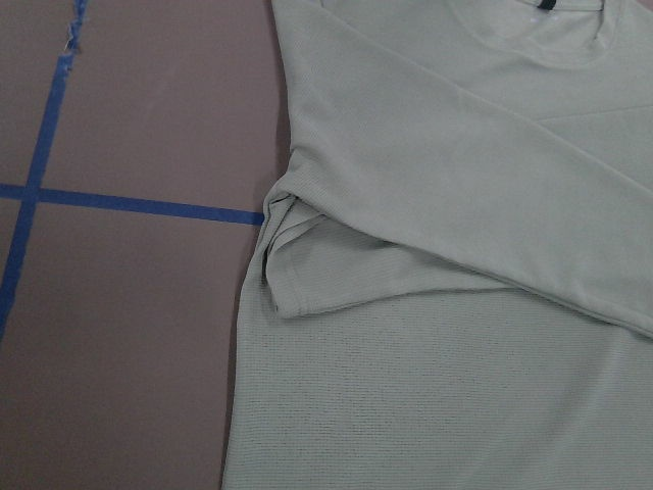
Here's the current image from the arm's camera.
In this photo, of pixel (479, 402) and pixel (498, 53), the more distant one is pixel (498, 53).
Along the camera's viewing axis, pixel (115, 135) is 31.4 cm out.
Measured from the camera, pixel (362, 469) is 28.6 cm away.
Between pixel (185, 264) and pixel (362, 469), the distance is 16.6 cm.
